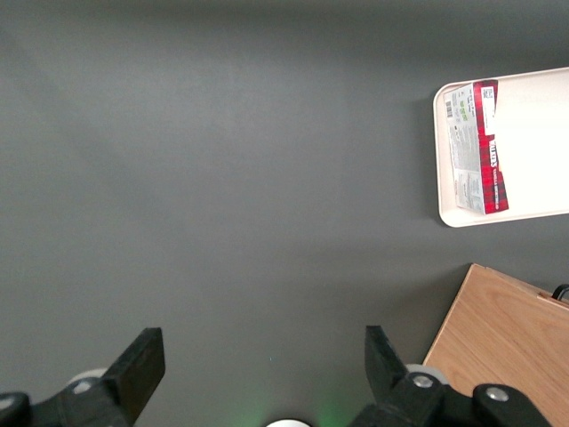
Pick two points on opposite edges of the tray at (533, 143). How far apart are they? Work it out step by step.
Actual span: about 26.7 cm
Edge pixels: (500, 77), (508, 220)
Apparent span = sqrt((508 - 500)^2 + (220 - 77)^2) = 143 px
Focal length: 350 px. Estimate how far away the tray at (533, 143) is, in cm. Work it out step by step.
Distance = focal length * actual span / apparent span = 350 * 26.7 / 143 = 65.3 cm
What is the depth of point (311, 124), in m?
0.639
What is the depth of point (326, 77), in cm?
62.4
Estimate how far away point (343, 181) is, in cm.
65.7
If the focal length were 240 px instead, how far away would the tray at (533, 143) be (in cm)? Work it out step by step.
Distance = focal length * actual span / apparent span = 240 * 26.7 / 143 = 44.8 cm
